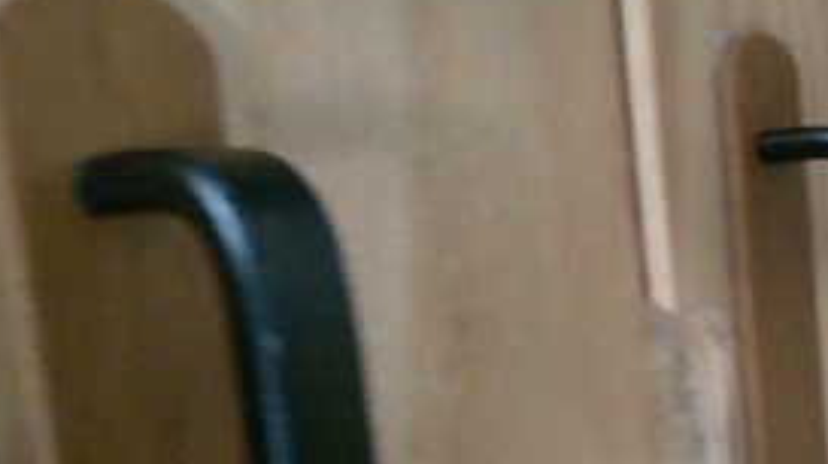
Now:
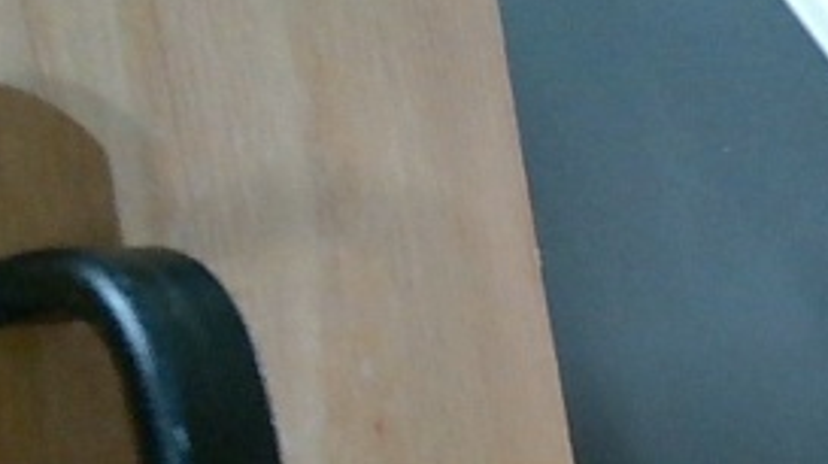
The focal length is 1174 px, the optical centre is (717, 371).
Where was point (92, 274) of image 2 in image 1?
moved
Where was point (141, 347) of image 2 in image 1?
moved
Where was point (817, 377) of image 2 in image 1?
out of view
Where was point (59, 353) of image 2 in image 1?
moved
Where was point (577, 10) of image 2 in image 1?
out of view
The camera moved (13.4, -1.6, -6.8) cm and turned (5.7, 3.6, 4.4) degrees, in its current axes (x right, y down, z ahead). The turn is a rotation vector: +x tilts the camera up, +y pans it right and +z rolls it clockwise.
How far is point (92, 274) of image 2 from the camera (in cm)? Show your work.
In image 1: it moved, so can't triangulate
Estimated depth ≈ 12.0 cm
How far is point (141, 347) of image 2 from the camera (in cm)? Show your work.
In image 1: it moved, so can't triangulate
Estimated depth ≈ 11.7 cm
